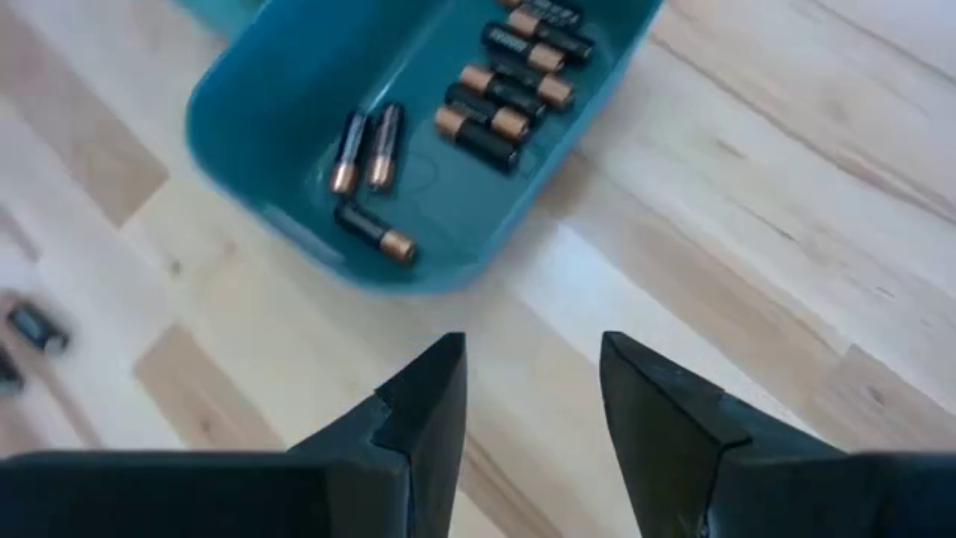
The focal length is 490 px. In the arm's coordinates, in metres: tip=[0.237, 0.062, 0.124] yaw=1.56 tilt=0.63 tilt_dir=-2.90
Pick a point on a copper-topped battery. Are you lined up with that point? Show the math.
Copper-topped battery: pixel (344, 180)
Going straight down, the gripper lands at: (555, 380)
Error right in the picture ≈ -0.109 m
Error up in the picture ≈ 0.104 m
Picture right, in the arm's axes = (cos(yaw), sin(yaw)) = (cos(1.56), sin(1.56)) = (0.011, 1.000)
Picture up, in the arm's axes = (-sin(yaw), cos(yaw)) = (-1.000, 0.011)
Move = error right × picture right + error up × picture up = -0.109 × (0.011, 1.000) + 0.104 × (-1.000, 0.011) = (-0.105, -0.108) m
Goal = tip + move = (0.237, 0.062) + (-0.105, -0.108) = (0.132, -0.046) m
Distance to move = √((-0.105)² + (-0.108)²) = 0.151 m
Lined up (within 0.02 m)? 0.151 ≥ 0.02, so no
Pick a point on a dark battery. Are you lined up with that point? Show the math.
Dark battery: pixel (499, 38)
Going straight down, the gripper lands at: (555, 380)
Error right in the picture ≈ -0.024 m
Error up in the picture ≈ 0.181 m
Picture right, in the arm's axes = (cos(yaw), sin(yaw)) = (cos(1.56), sin(1.56)) = (0.011, 1.000)
Picture up, in the arm's axes = (-sin(yaw), cos(yaw)) = (-1.000, 0.011)
Move = error right × picture right + error up × picture up = -0.024 × (0.011, 1.000) + 0.181 × (-1.000, 0.011) = (-0.181, -0.022) m
Goal = tip + move = (0.237, 0.062) + (-0.181, -0.022) = (0.056, 0.040) m
Distance to move = √((-0.181)² + (-0.022)²) = 0.182 m
Lined up (within 0.02 m)? 0.182 ≥ 0.02, so no
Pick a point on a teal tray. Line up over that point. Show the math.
Teal tray: pixel (323, 59)
Going straight down, the gripper lands at: (555, 380)
Error right in the picture ≈ -0.114 m
Error up in the picture ≈ 0.163 m
Picture right, in the arm's axes = (cos(yaw), sin(yaw)) = (cos(1.56), sin(1.56)) = (0.011, 1.000)
Picture up, in the arm's axes = (-sin(yaw), cos(yaw)) = (-1.000, 0.011)
Move = error right × picture right + error up × picture up = -0.114 × (0.011, 1.000) + 0.163 × (-1.000, 0.011) = (-0.164, -0.112) m
Goal = tip + move = (0.237, 0.062) + (-0.164, -0.112) = (0.073, -0.050) m
Distance to move = √((-0.164)² + (-0.112)²) = 0.199 m
Already lined up (within 0.02 m)? 0.199 ≥ 0.02, so no
